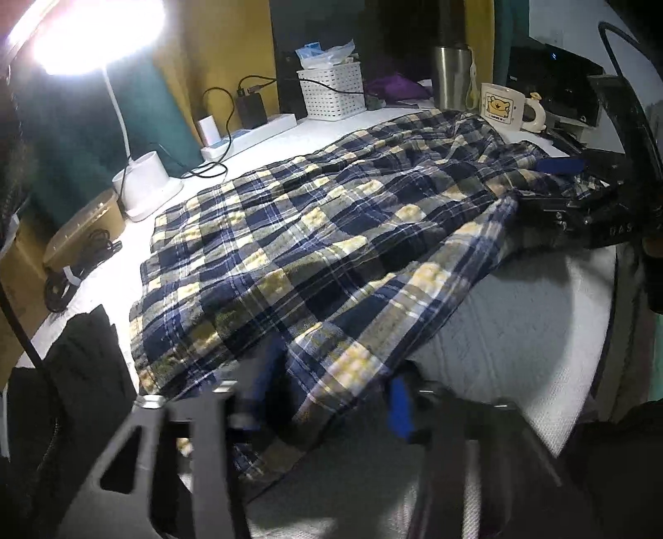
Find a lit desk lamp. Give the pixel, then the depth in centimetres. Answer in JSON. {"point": [145, 183], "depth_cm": 30.5}
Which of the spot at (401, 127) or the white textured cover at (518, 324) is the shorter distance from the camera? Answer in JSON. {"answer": "white textured cover at (518, 324)"}
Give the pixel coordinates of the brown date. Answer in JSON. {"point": null}
